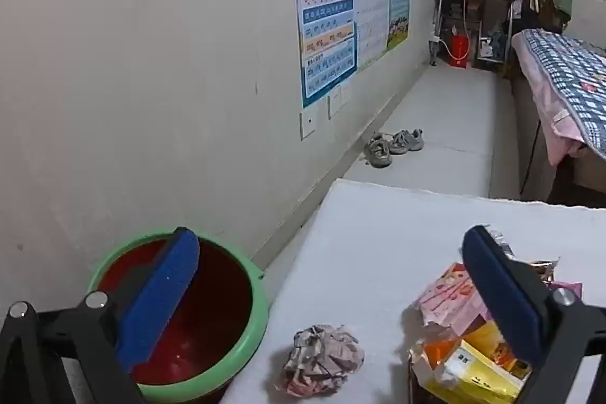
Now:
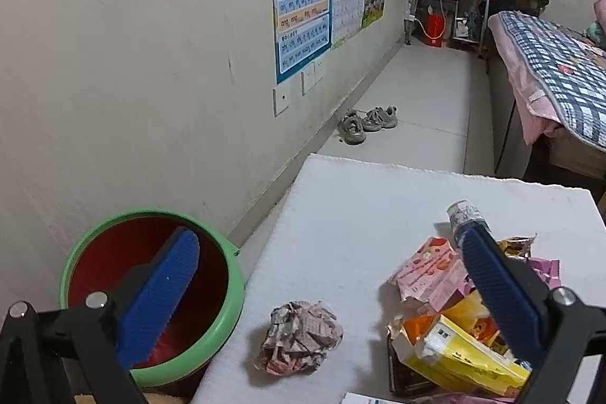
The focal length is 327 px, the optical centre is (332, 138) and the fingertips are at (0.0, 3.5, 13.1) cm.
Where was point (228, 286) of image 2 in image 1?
[252, 308]
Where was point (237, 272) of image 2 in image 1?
[261, 295]
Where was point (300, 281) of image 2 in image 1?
[324, 305]
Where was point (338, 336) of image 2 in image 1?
[360, 360]
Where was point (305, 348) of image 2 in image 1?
[326, 371]
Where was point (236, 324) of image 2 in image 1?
[258, 346]
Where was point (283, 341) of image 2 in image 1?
[305, 363]
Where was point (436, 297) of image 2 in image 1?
[458, 322]
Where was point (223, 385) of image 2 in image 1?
out of view
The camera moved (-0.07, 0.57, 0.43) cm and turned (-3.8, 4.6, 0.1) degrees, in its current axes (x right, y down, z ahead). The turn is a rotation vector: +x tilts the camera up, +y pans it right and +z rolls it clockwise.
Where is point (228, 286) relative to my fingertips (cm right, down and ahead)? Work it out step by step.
In image 1: (252, 308)
Lens distortion: too large to triangulate
Depth by eye ≈ 30.7 cm
Right of the camera ≈ -10.9 cm
Down from the camera ≈ 15.6 cm
From the fingertips = (right, down, depth) - fingertips = (-10.9, 15.6, 30.7) - (0.0, 3.5, 13.1) = (-10.9, 12.1, 17.6) cm
Between the fingers? no
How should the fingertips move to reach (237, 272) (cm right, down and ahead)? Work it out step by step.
In image 1: (261, 295)
Lens distortion: too large to triangulate
Depth by eye ≈ 32.9 cm
Right of the camera ≈ -10.5 cm
Down from the camera ≈ 14.9 cm
From the fingertips = (right, down, depth) - fingertips = (-10.5, 14.9, 32.9) - (0.0, 3.5, 13.1) = (-10.5, 11.4, 19.8) cm
Between the fingers? no
